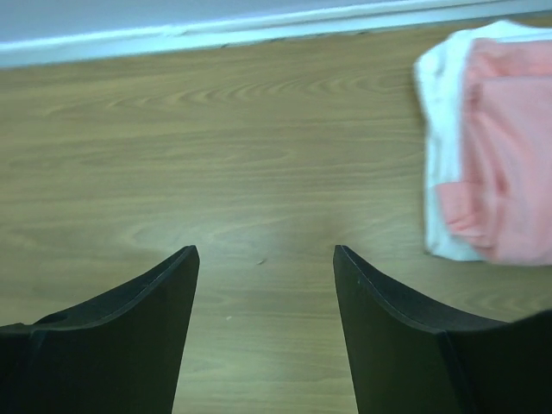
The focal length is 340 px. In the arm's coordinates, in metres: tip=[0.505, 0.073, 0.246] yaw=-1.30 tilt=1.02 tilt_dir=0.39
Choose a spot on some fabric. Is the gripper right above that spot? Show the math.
Fabric: pixel (440, 68)
Where the gripper would land: (314, 254)
Gap right in the picture ≈ 0.139 m
Gap up in the picture ≈ 0.189 m
Picture right, in the arm's axes = (cos(yaw), sin(yaw)) = (cos(-1.30), sin(-1.30)) = (0.267, -0.964)
Picture up, in the arm's axes = (-sin(yaw), cos(yaw)) = (0.964, 0.267)
Move = gap right × picture right + gap up × picture up = 0.139 × (0.267, -0.964) + 0.189 × (0.964, 0.267) = (0.219, -0.084) m
Goal = tip + move = (0.505, 0.073) + (0.219, -0.084) = (0.724, -0.011) m
Distance to move = √(0.219² + (-0.084)²) = 0.235 m
Lined up (within 0.02 m)? 0.235 ≥ 0.02, so no
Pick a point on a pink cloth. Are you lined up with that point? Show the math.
Pink cloth: pixel (497, 209)
Where the gripper would land: (314, 254)
Gap right in the picture ≈ 0.161 m
Gap up in the picture ≈ 0.035 m
Picture right, in the arm's axes = (cos(yaw), sin(yaw)) = (cos(-1.30), sin(-1.30)) = (0.267, -0.964)
Picture up, in the arm's axes = (-sin(yaw), cos(yaw)) = (0.964, 0.267)
Move = gap right × picture right + gap up × picture up = 0.161 × (0.267, -0.964) + 0.035 × (0.964, 0.267) = (0.077, -0.146) m
Goal = tip + move = (0.505, 0.073) + (0.077, -0.146) = (0.582, -0.073) m
Distance to move = √(0.077² + (-0.146)²) = 0.165 m
Lined up (within 0.02 m)? 0.165 ≥ 0.02, so no
